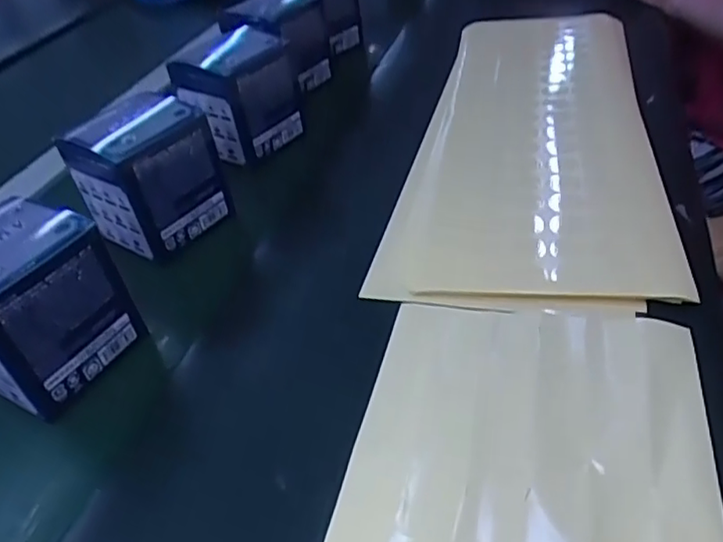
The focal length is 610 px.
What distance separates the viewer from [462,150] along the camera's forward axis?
3.395ft

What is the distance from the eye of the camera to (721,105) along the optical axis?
81.3cm

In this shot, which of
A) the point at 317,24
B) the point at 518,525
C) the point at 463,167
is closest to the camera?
the point at 518,525

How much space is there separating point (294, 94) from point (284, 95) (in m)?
0.02

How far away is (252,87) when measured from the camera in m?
0.52

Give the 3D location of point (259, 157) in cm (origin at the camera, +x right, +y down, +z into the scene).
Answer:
(-9.3, -10.4, 55.5)

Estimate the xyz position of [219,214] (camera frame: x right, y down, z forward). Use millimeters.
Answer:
(-114, -45, 487)

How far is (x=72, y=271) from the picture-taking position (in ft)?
1.11

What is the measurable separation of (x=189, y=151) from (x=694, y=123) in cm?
69.6

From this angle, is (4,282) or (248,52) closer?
(4,282)

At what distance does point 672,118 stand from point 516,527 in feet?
2.29

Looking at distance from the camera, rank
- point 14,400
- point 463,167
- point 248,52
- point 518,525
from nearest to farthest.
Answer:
1. point 518,525
2. point 14,400
3. point 248,52
4. point 463,167

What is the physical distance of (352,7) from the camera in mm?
730

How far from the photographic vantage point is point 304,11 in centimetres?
61.7

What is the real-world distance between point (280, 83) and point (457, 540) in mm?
417

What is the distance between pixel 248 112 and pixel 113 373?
25.2 cm

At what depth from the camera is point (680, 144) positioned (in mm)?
820

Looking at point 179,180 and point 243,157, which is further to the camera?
point 243,157

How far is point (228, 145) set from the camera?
0.55m

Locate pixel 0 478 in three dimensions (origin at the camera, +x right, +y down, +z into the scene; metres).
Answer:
(-0.197, 0.113, 0.332)

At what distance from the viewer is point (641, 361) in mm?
350

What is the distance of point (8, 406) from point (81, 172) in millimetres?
180

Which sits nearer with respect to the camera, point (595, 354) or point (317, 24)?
point (595, 354)
